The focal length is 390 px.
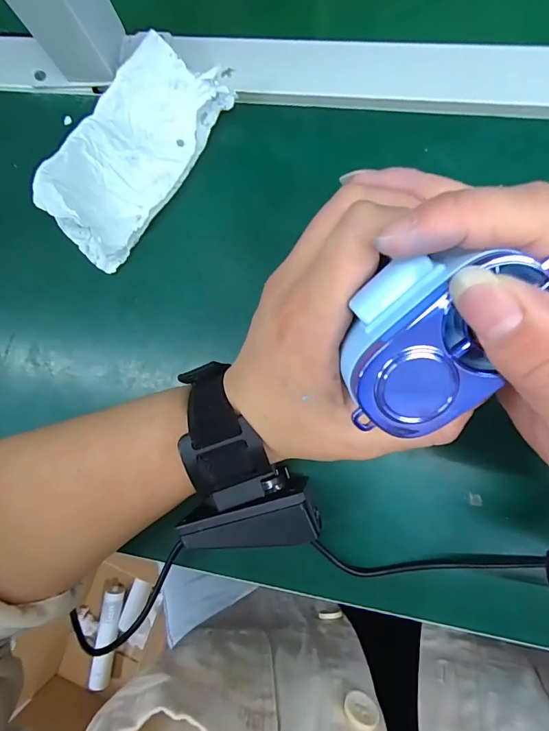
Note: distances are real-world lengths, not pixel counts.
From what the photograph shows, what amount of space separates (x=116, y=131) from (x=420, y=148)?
7.81 inches

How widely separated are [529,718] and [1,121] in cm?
45.8

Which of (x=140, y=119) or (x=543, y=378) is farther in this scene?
(x=140, y=119)

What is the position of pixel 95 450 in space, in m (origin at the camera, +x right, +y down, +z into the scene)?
(-0.082, 0.039, 0.179)

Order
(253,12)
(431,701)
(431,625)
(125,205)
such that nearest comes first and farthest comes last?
(431,701) < (431,625) < (125,205) < (253,12)

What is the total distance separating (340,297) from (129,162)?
0.203 meters

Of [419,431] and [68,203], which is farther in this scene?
[68,203]

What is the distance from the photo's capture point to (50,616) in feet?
0.630

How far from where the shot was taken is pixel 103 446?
0.179 m

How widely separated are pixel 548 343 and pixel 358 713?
0.565 ft

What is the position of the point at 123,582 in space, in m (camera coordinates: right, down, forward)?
(-0.376, 0.543, 0.974)

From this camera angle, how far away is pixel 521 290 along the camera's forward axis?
0.102 meters

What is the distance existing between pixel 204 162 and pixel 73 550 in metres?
0.239

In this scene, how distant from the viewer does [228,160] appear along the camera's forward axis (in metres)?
0.260

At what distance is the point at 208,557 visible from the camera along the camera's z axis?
0.250 metres

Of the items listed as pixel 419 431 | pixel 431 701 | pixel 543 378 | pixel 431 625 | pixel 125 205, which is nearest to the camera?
pixel 543 378

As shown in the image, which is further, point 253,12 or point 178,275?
point 253,12

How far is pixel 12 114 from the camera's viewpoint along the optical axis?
0.281 metres

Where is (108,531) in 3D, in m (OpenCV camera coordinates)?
(-0.078, 0.078, 0.183)

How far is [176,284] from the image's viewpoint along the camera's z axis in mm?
255

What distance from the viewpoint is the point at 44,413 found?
252 millimetres

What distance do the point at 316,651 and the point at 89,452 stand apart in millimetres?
152

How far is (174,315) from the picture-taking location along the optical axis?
25.1 centimetres
